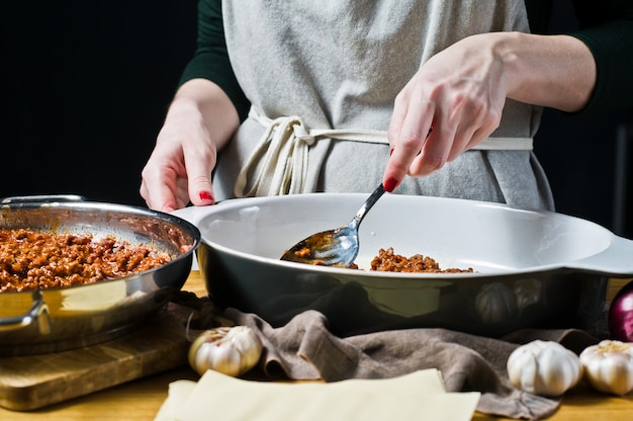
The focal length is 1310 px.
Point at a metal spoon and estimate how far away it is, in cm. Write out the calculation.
Pixel: (333, 241)
Edge pixels: (291, 261), (383, 192)
Span in the image = √((383 − 291)² + (261 − 192)²) = 115 px
Real span ≈ 9.9 cm
Distance = focal length × real span ÷ span in the image = 1310 × 9.9 ÷ 115 = 112.8 cm
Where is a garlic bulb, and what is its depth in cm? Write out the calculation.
Pixel: (544, 368)
Edge pixels: (507, 364), (581, 371)
Span in the image = √((581 − 507)² + (371 − 364)²) = 74 px
Real span ≈ 5.2 cm
Distance = focal length × real span ÷ span in the image = 1310 × 5.2 ÷ 74 = 92.1 cm
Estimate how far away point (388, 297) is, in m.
0.939
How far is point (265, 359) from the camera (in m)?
0.925
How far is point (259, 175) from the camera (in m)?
1.304
